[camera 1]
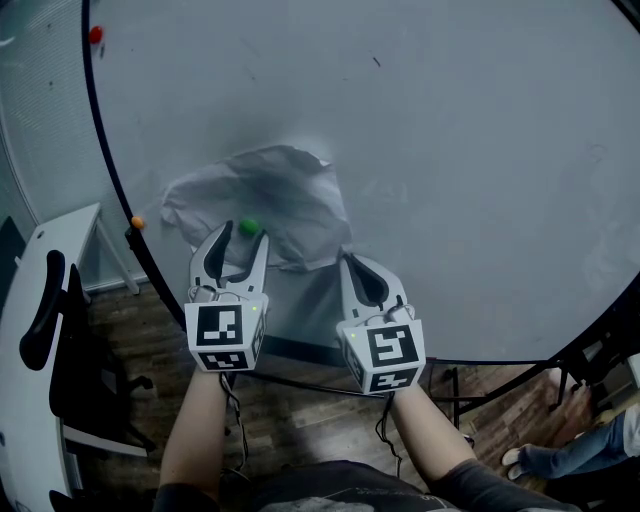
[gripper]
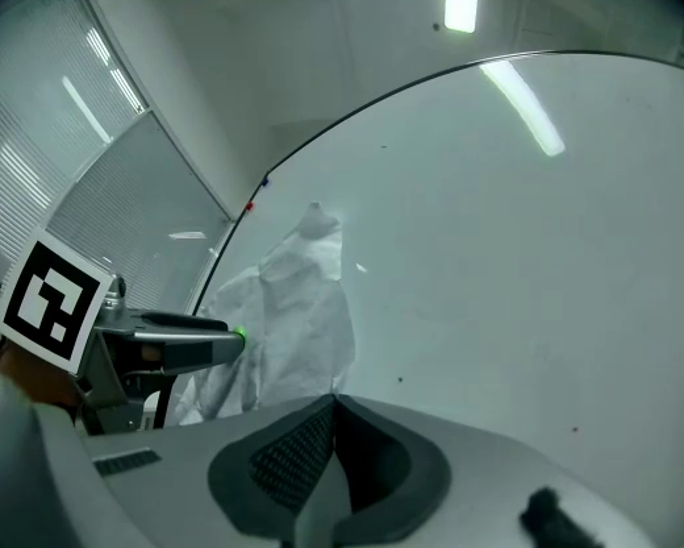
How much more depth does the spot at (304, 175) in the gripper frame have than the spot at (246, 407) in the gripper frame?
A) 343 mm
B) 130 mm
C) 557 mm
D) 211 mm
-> D) 211 mm
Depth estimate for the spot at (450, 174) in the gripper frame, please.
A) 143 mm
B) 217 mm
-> A) 143 mm
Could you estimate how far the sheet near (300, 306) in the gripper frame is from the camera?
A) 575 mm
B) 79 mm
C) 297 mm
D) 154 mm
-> D) 154 mm
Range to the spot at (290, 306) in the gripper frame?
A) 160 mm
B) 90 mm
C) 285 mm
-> A) 160 mm
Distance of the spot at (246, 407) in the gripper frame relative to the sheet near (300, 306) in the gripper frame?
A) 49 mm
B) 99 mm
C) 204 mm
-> B) 99 mm
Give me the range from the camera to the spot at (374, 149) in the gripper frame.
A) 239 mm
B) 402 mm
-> A) 239 mm
